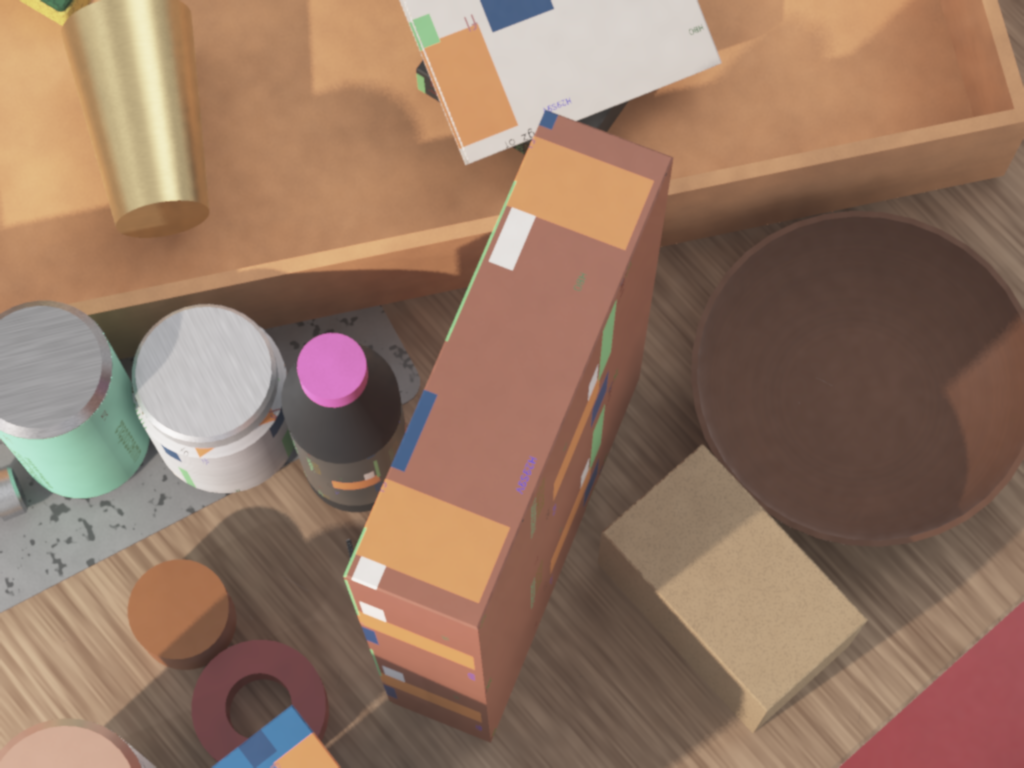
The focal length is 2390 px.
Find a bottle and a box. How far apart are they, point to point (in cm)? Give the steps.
Bottle: at (343, 419), depth ~ 106.1 cm
Box: at (728, 588), depth ~ 110.6 cm
Difference in the image plane ~ 19.2 cm
Depth difference = 110.6 - 106.1 = 4.5 cm
Straight-line distance = sqrt(difference in the image plane**2 + depth difference**2) = sqrt(19.2**2 + 4.5**2) = 19.7 cm
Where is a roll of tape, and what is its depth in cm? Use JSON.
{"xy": [247, 670], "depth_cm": 115.0}
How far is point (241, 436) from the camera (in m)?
1.11
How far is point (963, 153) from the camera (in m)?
1.19
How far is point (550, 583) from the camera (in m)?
1.14
